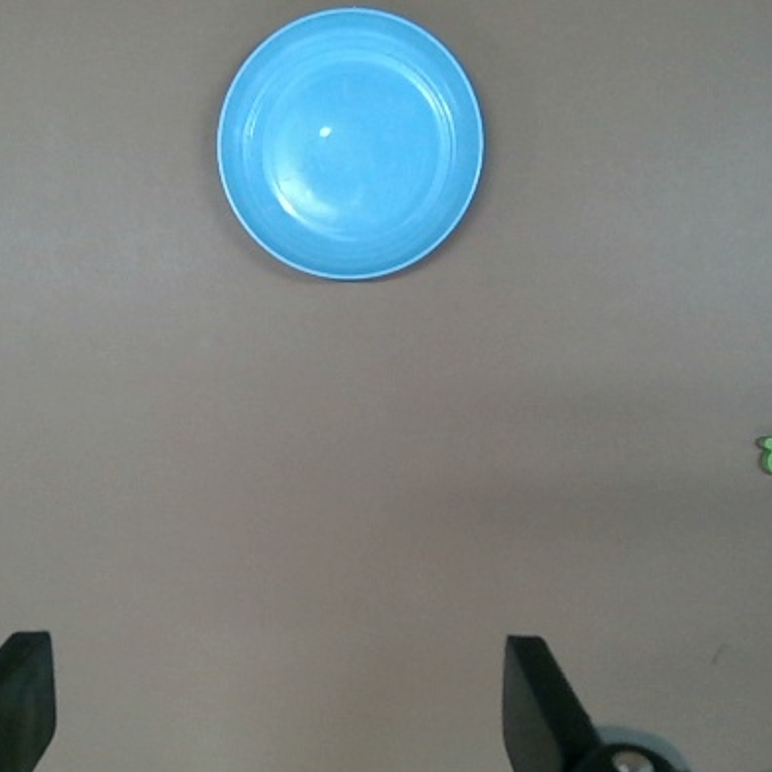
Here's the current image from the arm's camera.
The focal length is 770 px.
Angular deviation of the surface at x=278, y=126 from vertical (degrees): 81
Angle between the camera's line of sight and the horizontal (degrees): 83
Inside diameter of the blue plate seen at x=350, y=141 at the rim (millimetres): 185
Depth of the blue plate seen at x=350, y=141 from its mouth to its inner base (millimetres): 17
